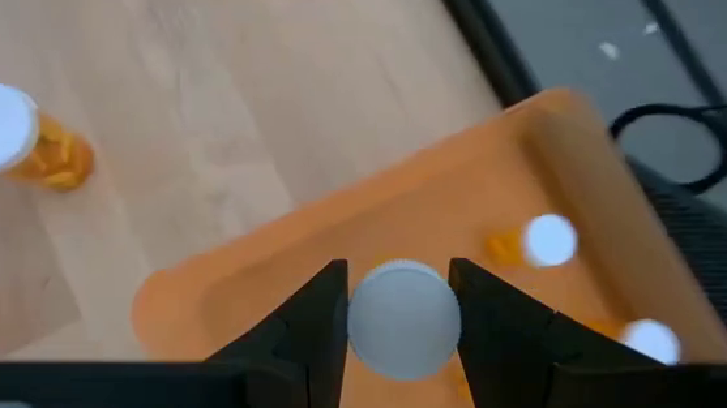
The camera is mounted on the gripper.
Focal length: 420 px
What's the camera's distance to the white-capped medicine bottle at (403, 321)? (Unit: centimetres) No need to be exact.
10 cm
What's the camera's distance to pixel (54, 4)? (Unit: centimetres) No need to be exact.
27 cm
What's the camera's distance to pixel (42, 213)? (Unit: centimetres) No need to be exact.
25 cm
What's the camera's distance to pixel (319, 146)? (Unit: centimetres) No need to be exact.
28 cm
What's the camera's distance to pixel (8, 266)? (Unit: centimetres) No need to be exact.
24 cm
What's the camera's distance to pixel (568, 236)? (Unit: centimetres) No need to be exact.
22 cm
